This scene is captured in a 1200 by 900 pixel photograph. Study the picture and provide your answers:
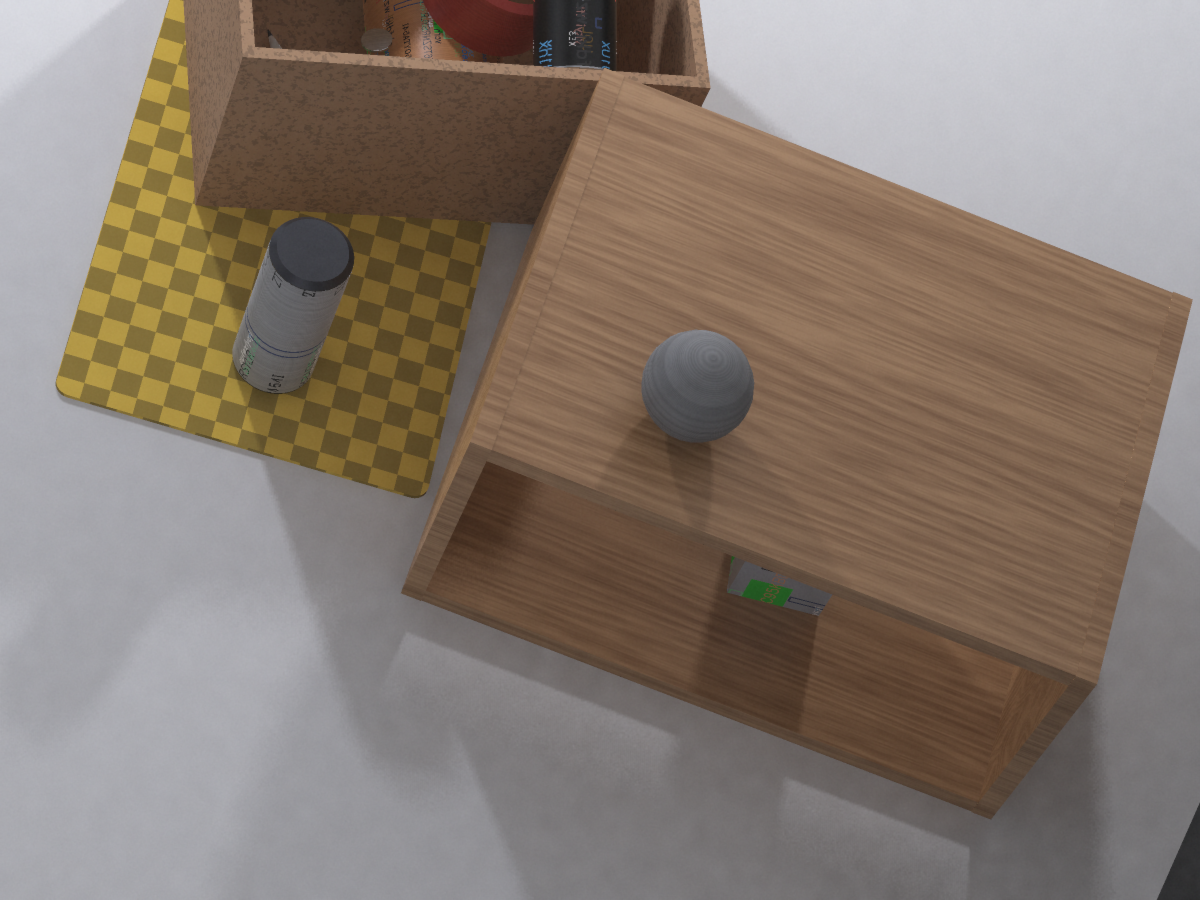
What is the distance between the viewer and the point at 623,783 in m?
2.655

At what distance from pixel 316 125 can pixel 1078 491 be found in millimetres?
532

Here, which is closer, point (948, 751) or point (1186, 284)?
point (948, 751)

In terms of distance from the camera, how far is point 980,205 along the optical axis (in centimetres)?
294.6

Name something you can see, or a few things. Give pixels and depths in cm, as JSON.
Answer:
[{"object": "can", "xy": [292, 304], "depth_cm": 263.1}, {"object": "coin", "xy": [376, 40], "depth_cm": 279.0}]

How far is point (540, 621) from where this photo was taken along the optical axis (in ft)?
8.796

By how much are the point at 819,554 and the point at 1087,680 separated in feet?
0.576

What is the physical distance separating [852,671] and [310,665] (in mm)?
347

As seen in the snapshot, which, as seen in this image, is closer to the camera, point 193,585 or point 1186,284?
point 193,585

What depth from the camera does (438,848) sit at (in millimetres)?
2601

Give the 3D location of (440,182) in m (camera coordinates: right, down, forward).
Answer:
(-0.103, -0.173, 2.785)

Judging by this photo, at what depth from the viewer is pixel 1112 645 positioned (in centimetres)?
279.6

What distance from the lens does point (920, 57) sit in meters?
2.997

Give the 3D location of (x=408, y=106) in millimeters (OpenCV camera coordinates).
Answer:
(-120, -216, 2704)

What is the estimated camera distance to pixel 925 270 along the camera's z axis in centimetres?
266.6

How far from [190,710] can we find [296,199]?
37.2 cm

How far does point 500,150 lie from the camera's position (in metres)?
2.758
